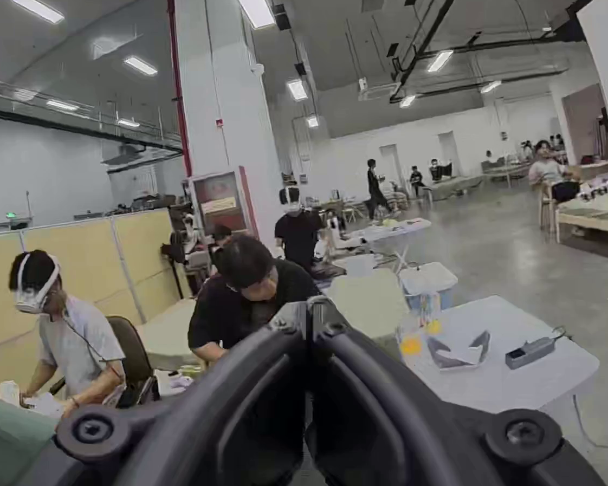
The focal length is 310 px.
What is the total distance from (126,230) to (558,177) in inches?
202.13

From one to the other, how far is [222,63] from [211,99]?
1.744 ft

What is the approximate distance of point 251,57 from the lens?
11.897ft

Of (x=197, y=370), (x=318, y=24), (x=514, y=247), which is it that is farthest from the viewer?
(x=318, y=24)

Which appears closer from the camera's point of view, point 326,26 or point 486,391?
point 486,391

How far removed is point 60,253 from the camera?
6.248 ft

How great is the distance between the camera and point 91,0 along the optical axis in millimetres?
3305

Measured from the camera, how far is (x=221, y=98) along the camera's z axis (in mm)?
3588

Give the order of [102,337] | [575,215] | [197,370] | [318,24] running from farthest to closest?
[318,24] > [575,215] > [197,370] > [102,337]

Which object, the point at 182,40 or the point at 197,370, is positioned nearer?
the point at 197,370

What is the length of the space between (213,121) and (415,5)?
5872 mm

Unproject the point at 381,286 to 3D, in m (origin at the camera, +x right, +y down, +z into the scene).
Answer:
(0.550, 0.324, 2.187)

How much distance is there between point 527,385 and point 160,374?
6.066 ft

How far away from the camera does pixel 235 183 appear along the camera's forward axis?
11.653ft

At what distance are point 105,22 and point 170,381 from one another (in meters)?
6.157

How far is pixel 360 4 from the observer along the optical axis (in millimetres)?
5286

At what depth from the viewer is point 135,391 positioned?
120.4cm

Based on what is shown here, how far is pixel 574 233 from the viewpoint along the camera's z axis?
281.0 cm

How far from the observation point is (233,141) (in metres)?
3.680

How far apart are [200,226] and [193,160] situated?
0.860m

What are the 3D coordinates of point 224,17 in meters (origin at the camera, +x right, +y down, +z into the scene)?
(-1.154, -3.052, 3.372)

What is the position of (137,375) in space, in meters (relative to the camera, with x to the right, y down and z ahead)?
(-0.813, 0.702, 1.342)
